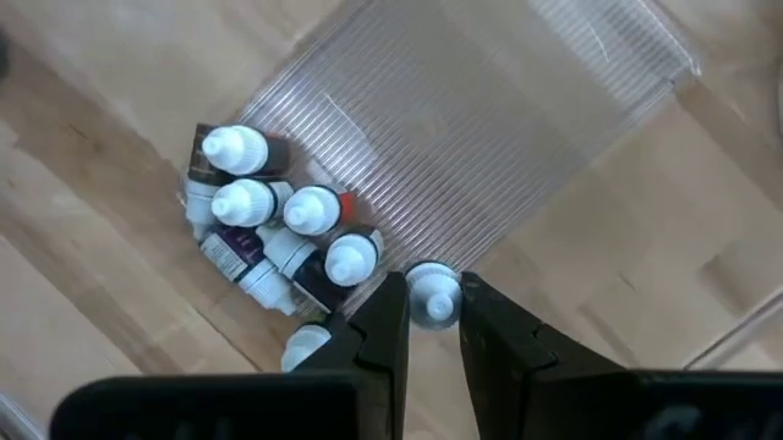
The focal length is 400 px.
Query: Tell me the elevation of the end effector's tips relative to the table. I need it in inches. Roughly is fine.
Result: 3 in.
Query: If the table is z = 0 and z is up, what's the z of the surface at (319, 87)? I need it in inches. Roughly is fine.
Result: 0 in.
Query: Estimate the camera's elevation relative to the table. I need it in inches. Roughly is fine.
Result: 7 in.
